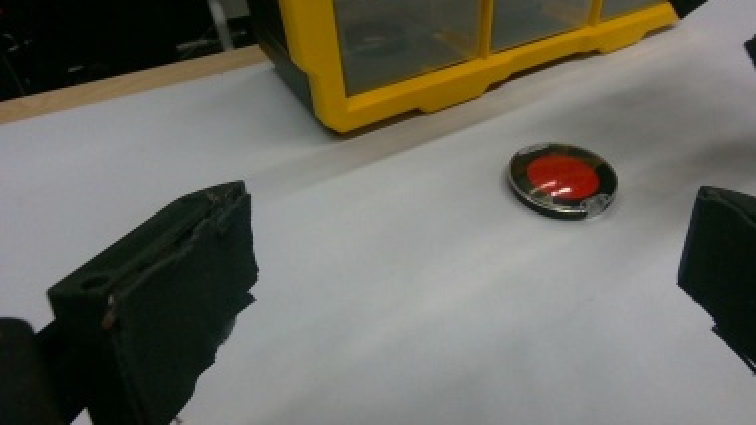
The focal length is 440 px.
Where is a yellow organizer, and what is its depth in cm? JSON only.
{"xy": [388, 45], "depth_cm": 28.5}
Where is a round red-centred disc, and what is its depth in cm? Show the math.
Pixel: (562, 179)
Endpoints: (509, 168), (612, 193)
Size in pixels = √((612 − 509)² + (193 − 168)²) = 106 px
Physical size ≈ 5.9 cm
Depth = focal length × physical size ÷ size in pixels = 440 × 5.9 ÷ 106 = 24.5 cm
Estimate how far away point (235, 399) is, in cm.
16.6
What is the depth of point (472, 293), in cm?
20.2
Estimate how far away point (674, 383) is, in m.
0.169
